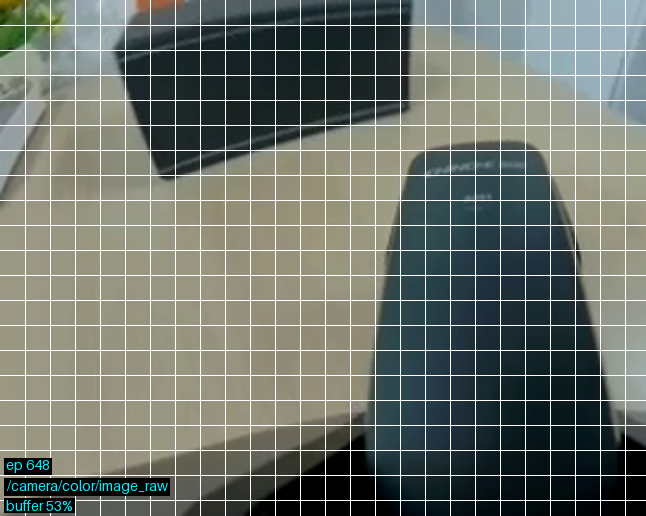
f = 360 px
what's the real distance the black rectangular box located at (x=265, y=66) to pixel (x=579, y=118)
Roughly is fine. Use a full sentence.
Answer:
In the real scene, the black rectangular box located at (x=265, y=66) and pixel (x=579, y=118) are separated by 32cm, point to point.
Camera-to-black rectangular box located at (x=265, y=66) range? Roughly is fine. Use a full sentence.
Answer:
The black rectangular box located at (x=265, y=66) has a depth from the camera of 30cm.
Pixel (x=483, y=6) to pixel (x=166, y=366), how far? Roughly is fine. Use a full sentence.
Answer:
The vector from pixel (x=483, y=6) to pixel (x=166, y=366) has a length of 104cm.
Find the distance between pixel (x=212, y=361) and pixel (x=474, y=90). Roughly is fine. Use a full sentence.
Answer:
As the crow flies, pixel (x=212, y=361) to pixel (x=474, y=90) is 37cm.
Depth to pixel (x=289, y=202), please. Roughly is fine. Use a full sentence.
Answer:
The distance between the camera and pixel (x=289, y=202) comes out to 28cm.
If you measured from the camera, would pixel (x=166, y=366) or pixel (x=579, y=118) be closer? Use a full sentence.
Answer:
For pixel (x=166, y=366) versus pixel (x=579, y=118), closer to the camera is pixel (x=166, y=366).
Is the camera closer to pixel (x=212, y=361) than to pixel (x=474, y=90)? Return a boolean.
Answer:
true
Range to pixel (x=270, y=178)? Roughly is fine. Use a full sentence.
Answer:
Pixel (x=270, y=178) is at a depth of 30cm.
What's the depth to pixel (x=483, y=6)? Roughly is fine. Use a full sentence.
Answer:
The distance from the camera to pixel (x=483, y=6) is 78cm.
